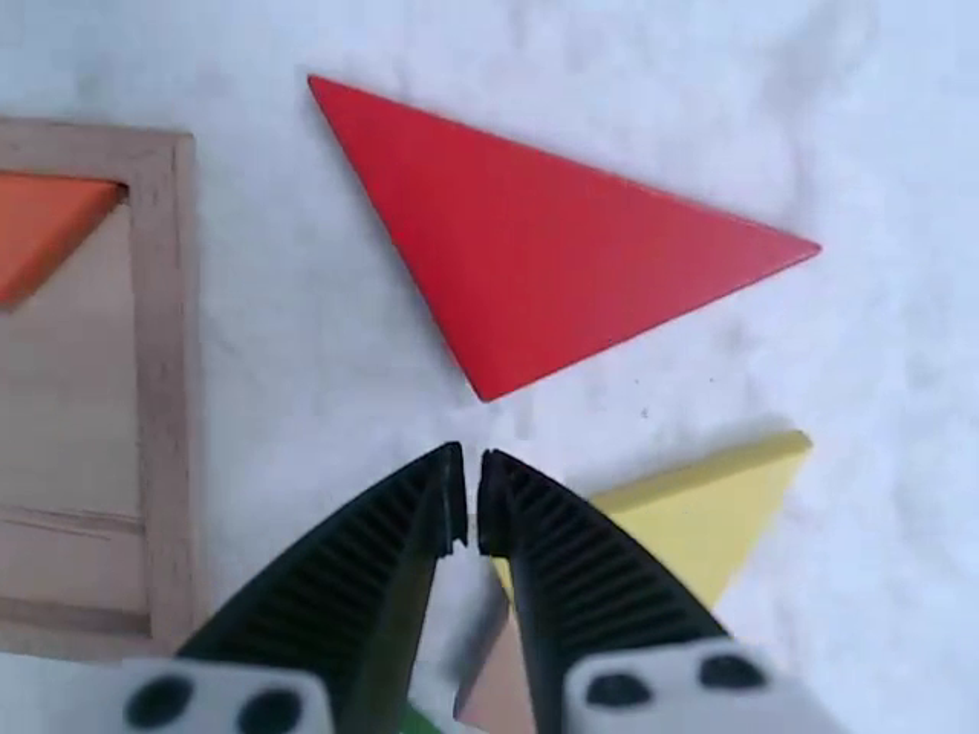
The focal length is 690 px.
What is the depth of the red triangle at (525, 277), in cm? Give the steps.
Real span ≈ 4.7 cm
Edges: (484, 401), (566, 157)
Apparent span = √((566 - 484)² + (401 - 157)²) = 257 px
Depth = focal length × real span / apparent span = 690 × 4.7 / 257 = 12.6 cm
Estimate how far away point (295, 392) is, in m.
0.144
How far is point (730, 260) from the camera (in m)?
0.121
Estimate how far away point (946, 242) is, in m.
0.126
